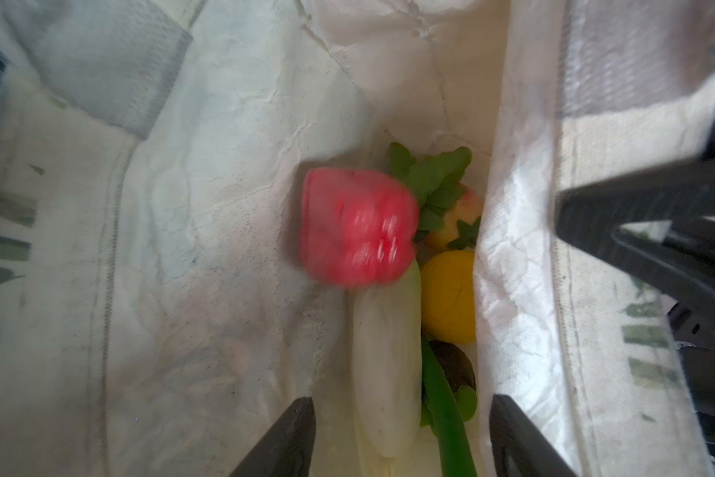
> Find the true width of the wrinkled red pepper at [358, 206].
That'd be about 6 centimetres.
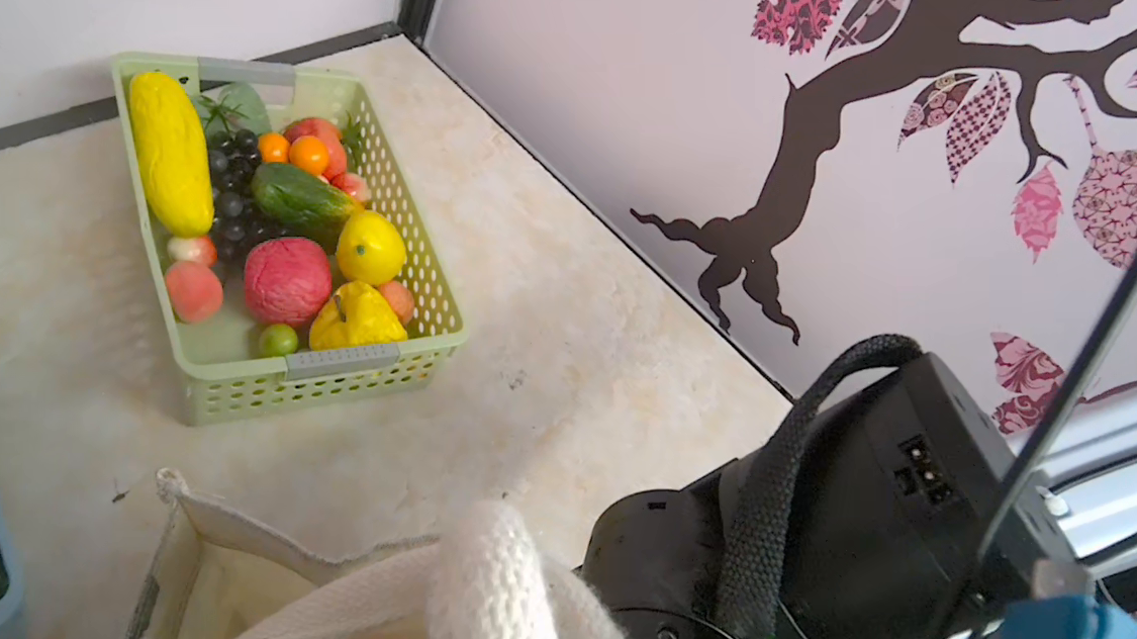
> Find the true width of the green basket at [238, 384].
That'd be about 22 centimetres.
